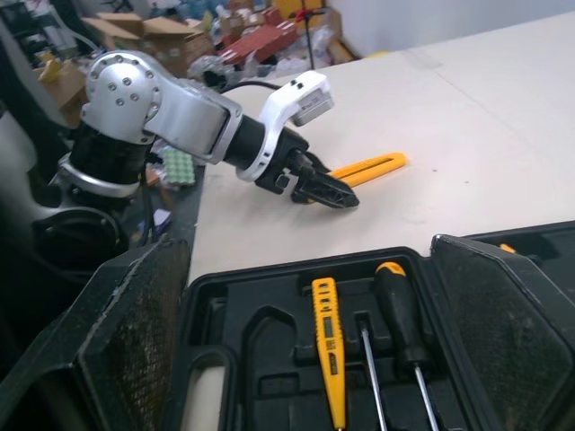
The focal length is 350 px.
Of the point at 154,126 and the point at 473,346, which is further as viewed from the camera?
the point at 154,126

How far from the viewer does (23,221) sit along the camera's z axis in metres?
0.272

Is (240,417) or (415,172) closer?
(240,417)

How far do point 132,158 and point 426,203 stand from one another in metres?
0.284

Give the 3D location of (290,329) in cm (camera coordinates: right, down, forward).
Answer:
(0.1, 8.1, 25.7)

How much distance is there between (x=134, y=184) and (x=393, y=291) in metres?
0.242

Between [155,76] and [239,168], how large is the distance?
0.107 m

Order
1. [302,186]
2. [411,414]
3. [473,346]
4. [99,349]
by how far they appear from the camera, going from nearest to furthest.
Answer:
[99,349] → [473,346] → [411,414] → [302,186]

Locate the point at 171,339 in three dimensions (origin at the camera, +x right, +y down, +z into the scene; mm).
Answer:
(-27, 28, 79)

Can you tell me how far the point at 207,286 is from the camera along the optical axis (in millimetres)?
288

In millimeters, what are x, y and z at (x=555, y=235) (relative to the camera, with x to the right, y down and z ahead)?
(205, 14, 268)

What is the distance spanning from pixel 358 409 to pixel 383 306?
0.235 ft

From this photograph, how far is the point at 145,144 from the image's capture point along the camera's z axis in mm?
296

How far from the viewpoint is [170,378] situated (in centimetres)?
7.7

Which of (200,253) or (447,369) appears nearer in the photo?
(447,369)

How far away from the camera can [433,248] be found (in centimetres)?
10.2

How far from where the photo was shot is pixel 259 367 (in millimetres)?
239

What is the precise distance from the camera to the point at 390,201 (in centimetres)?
37.4

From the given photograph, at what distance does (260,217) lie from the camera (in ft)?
1.252

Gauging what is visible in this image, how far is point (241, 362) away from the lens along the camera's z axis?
23.9 centimetres

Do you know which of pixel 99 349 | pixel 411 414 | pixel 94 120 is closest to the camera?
pixel 99 349

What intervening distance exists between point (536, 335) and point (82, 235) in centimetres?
32.0

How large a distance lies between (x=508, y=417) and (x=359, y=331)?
0.596 ft
